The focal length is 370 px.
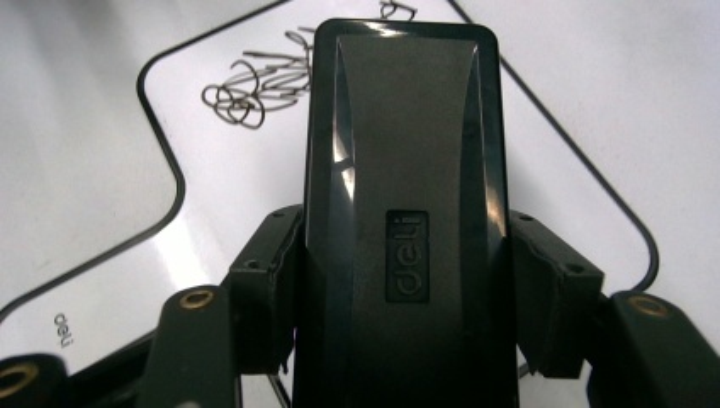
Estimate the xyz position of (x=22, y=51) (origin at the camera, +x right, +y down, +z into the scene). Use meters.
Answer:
(-0.171, -0.077, 0.187)

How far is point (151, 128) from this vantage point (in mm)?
173

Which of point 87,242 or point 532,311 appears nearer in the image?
point 532,311

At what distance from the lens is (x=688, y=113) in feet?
0.571

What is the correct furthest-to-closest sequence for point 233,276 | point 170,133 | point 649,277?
1. point 170,133
2. point 649,277
3. point 233,276

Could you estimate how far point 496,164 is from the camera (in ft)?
0.256

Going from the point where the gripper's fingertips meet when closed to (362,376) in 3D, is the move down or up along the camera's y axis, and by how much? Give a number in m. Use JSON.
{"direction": "down", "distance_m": 0.027}

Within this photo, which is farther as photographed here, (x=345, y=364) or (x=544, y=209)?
(x=544, y=209)

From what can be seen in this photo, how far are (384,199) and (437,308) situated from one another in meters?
0.024

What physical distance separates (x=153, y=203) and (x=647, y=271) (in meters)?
0.211

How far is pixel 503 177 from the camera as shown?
0.255 feet

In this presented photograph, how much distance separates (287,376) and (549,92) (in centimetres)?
17.1

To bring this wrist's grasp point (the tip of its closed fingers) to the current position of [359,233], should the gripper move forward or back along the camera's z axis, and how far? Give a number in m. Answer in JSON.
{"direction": "back", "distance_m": 0.037}

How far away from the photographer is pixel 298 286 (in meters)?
0.075

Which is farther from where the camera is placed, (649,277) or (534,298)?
(649,277)

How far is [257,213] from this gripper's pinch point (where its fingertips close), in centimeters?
6.9

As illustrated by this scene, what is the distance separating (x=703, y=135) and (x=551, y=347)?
0.577 ft

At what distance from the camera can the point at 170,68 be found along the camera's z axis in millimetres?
180

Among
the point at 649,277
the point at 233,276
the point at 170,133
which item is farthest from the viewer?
the point at 170,133

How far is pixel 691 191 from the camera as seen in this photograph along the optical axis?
16.2cm

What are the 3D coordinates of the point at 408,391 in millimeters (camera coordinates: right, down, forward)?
(9, 36, 71)

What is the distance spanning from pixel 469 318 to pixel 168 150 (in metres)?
0.150

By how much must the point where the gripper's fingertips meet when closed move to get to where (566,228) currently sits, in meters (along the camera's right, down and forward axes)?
(0.078, 0.004, 0.042)

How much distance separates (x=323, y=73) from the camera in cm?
8.2

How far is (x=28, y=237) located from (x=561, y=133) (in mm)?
239

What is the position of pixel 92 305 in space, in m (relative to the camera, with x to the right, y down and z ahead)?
(-0.106, 0.041, 0.146)

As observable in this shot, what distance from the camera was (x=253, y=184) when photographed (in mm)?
161
